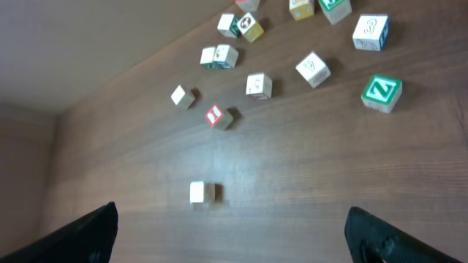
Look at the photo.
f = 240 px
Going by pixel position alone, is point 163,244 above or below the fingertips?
below
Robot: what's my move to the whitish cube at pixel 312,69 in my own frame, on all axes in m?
0.105 m right / 0.016 m up / 0.247 m forward
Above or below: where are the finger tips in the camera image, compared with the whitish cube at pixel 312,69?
below
